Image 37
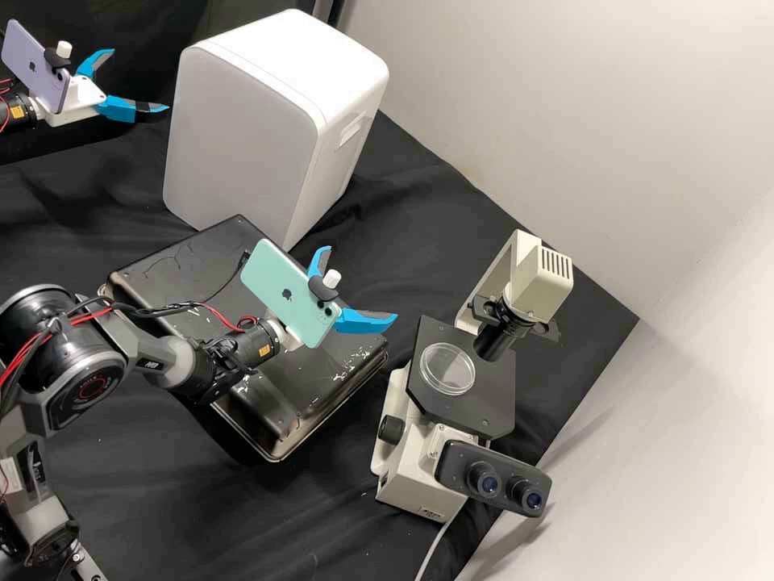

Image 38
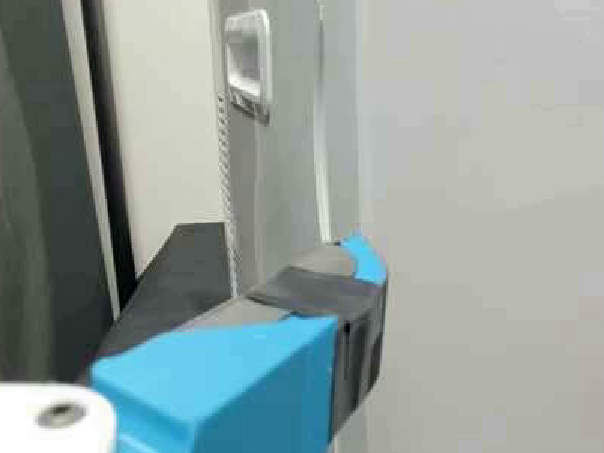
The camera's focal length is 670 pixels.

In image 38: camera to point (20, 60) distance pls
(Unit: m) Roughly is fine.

0.70 metres

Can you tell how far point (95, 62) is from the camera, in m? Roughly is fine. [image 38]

0.77 metres

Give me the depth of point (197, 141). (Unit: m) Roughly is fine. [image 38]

0.82 metres

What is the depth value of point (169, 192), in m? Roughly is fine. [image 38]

0.84 metres

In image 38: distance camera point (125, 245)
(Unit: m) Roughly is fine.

0.84 metres

